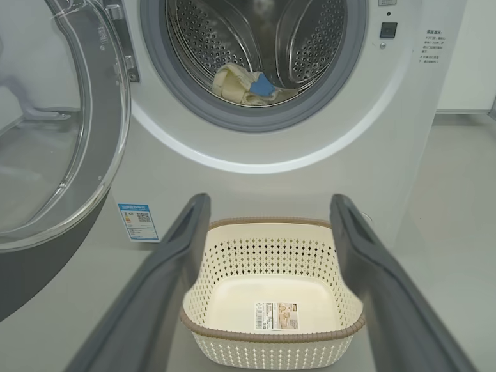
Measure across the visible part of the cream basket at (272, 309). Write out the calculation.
Real size ≈ 23.7 cm
Edges: (272, 218), (272, 369)
Size in the image = 369 - 218 = 151 px
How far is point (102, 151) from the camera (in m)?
0.369
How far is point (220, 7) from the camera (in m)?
0.698
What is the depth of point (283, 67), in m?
0.774
